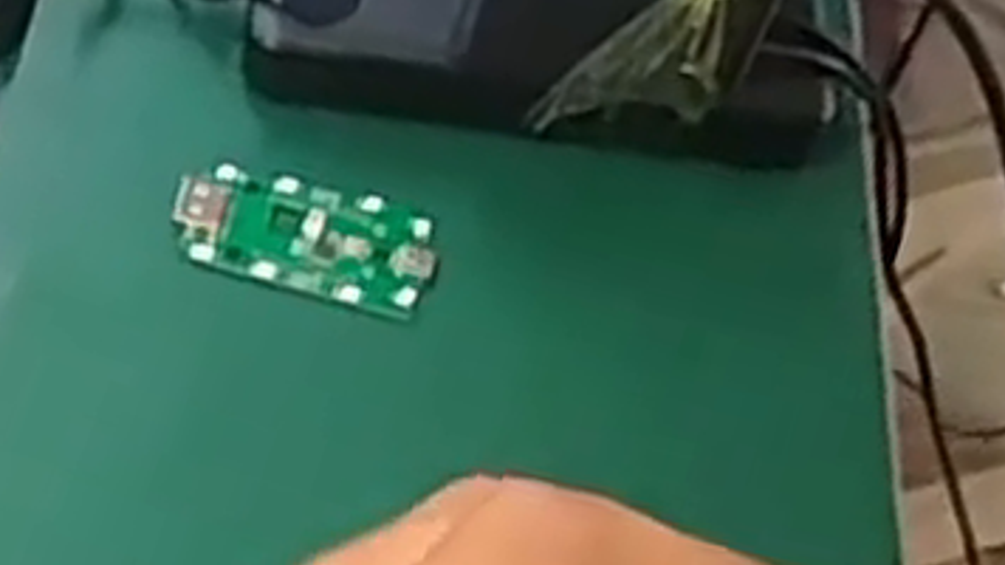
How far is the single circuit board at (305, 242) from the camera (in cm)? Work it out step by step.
Edges: (173, 203), (438, 272)
Actual size ≈ 6.8 cm
Apparent size = sqrt((438 - 173)^2 + (272 - 203)^2) = 274 px
Focal length ≈ 1970 px
Distance = focal length * actual size / apparent size = 1970 * 6.8 / 274 = 48.9 cm
